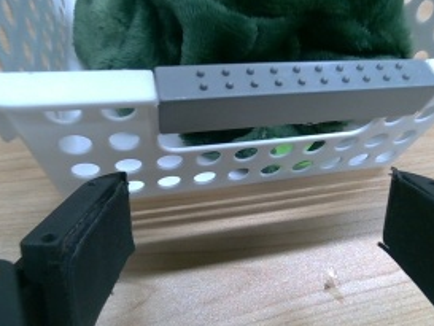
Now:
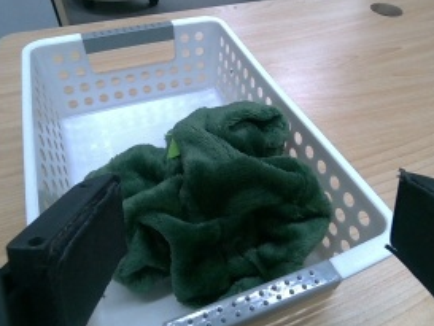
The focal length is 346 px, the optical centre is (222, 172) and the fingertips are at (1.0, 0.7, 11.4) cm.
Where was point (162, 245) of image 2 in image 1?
[172, 43]
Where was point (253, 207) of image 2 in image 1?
[310, 5]
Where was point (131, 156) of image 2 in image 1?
out of view
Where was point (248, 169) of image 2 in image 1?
out of view
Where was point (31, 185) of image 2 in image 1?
out of view
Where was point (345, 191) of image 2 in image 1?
out of view
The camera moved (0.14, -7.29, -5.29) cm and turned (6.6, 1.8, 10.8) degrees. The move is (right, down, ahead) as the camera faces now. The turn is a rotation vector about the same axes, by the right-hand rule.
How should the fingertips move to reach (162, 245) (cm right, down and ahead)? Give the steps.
In image 1: (172, 43)
Lens distortion: small
Corrected for the turn = (172, 43) rotated by (-6.6, -1.8, -10.8) degrees = (144, 98)
Shift in y = 98 - 245 = -147 px
Pixels from centre = 98 - 172 = -74 px
Depth = (focal length * move down - pixels from centre * move ahead) / shift = (346 * (-7.29) - (-74) * (-5.29)) / (-147) = (-2522.34 - 391.46) / (-147) = -2913.8 / (-147) = 19.8 cm
Right of the camera = (x - centre x) * depth / focal length = (162 - 222) * 19.8 / 346 = -3.4 cm
Down from the camera = (y - centre y) * depth / focal length = (245 - 172) * 19.8 / 346 = 4.2 cm
From the fingertips = (right, down, depth) - fingertips = (-3.4, 4.2, 19.8) - (1.0, 0.7, 11.4) = (-4.4, 3.5, 8.4) cm
Between the fingers? no
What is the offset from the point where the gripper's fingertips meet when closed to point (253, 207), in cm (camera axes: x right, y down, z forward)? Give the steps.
In image 1: (310, 5)
Lens distortion: small
Corrected for the turn = (310, 5) rotated by (-6.6, -1.8, -10.8) degrees = (267, 41)
Shift in y = 41 - 207 = -166 px
Pixels from centre = 41 - 172 = -131 px
Depth = (focal length * move down - pixels from centre * move ahead) / shift = (346 * (-7.29) - (-131) * (-5.29)) / (-166) = (-2522.34 - 692.99) / (-166) = -3215.33 / (-166) = 19.4 cm
Right of the camera = (x - centre x) * depth / focal length = (253 - 222) * 19.4 / 346 = 1.7 cm
Down from the camera = (y - centre y) * depth / focal length = (207 - 172) * 19.4 / 346 = 2.0 cm
From the fingertips = (right, down, depth) - fingertips = (1.7, 2.0, 19.4) - (1.0, 0.7, 11.4) = (0.7, 1.3, 8.0) cm
Between the fingers? no
